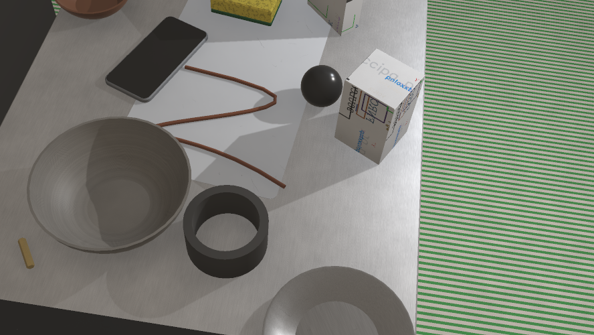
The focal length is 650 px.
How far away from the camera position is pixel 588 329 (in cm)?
172.8

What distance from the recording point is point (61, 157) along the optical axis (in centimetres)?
77.6

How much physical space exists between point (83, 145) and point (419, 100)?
0.45 metres

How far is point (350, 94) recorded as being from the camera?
788mm

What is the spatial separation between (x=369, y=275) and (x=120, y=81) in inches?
16.96

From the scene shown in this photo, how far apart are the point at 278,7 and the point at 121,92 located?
0.912 feet

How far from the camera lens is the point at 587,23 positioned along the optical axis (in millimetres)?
2414

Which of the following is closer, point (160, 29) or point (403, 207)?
point (403, 207)

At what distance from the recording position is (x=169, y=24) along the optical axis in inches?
37.74

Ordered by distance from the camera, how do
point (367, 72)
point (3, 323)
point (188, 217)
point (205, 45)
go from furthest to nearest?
point (205, 45) → point (367, 72) → point (188, 217) → point (3, 323)

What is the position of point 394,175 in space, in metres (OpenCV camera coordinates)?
(0.126, 0.011, 0.840)

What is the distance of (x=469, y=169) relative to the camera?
78.83 inches

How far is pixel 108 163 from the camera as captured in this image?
808 millimetres

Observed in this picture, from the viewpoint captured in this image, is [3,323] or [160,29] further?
[160,29]

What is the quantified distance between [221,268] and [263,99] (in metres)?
0.27

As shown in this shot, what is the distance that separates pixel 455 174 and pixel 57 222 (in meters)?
1.46

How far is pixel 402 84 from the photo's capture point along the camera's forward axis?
2.552ft

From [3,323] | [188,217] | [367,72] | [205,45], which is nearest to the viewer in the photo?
[3,323]

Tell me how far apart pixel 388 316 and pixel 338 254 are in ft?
0.31

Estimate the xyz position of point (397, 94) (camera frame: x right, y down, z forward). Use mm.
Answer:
(119, -86, 768)

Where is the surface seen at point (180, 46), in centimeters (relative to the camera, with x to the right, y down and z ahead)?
(-16.6, -17.3, 93.5)

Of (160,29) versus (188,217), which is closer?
(188,217)

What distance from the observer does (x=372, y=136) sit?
0.81 metres
